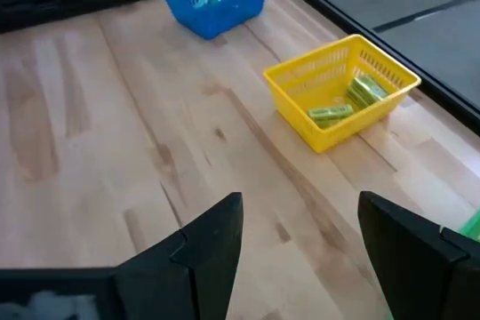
Measured from the fingertips in the gripper frame, the yellow basket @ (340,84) lies 72 mm to the right, 10 mm up and 321 mm forward.
